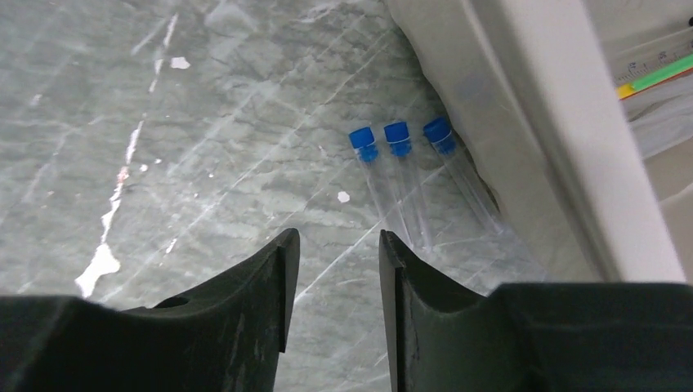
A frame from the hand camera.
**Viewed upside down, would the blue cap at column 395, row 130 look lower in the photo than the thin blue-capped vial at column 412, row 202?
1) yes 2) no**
1

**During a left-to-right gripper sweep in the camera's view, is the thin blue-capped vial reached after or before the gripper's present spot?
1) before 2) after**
2

